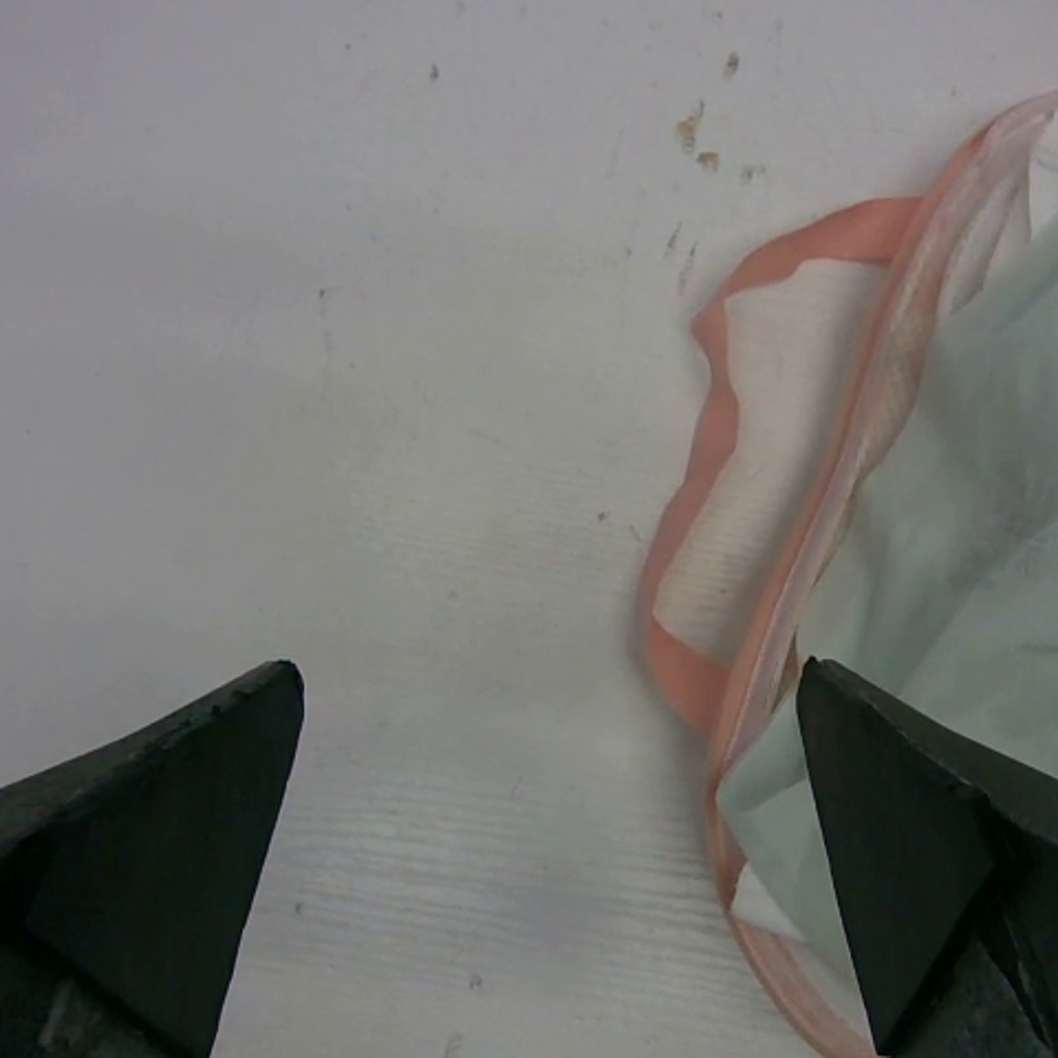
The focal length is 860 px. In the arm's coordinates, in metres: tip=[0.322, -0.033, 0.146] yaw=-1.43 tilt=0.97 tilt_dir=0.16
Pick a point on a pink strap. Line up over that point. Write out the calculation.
Pink strap: pixel (862, 232)
Where the gripper would land: (591, 665)
Gap right in the image ≈ 0.093 m
Gap up in the image ≈ 0.148 m
Image right, in the arm's axes = (cos(yaw), sin(yaw)) = (cos(-1.43), sin(-1.43)) = (0.140, -0.990)
Image up, in the arm's axes = (-sin(yaw), cos(yaw)) = (0.990, 0.140)
Move = gap right × image right + gap up × image up = 0.093 × (0.140, -0.990) + 0.148 × (0.990, 0.140) = (0.160, -0.071) m
Goal = tip + move = (0.322, -0.033) + (0.160, -0.071) = (0.482, -0.104) m
Length of the move = √(0.160² + (-0.071)²) = 0.175 m
Lined up before the move (within 0.02 m)? 0.175 ≥ 0.02, so no
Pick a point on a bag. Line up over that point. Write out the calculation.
Bag: pixel (995, 541)
Where the gripper would land: (591, 665)
Gap right in the image ≈ 0.115 m
Gap up in the image ≈ 0.035 m
Image right, in the arm's axes = (cos(yaw), sin(yaw)) = (cos(-1.43), sin(-1.43)) = (0.140, -0.990)
Image up, in the arm's axes = (-sin(yaw), cos(yaw)) = (0.990, 0.140)
Move = gap right × image right + gap up × image up = 0.115 × (0.140, -0.990) + 0.035 × (0.990, 0.140) = (0.051, -0.109) m
Goal = tip + move = (0.322, -0.033) + (0.051, -0.109) = (0.373, -0.142) m
Length of the move = √(0.051² + (-0.109)²) = 0.120 m
Lined up before the move (within 0.02 m)? 0.120 ≥ 0.02, so no
